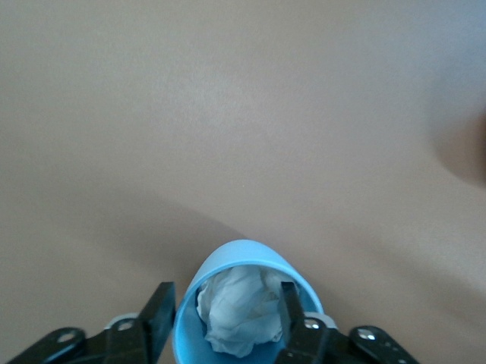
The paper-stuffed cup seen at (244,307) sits 1.0 in from the gripper's fingertips.
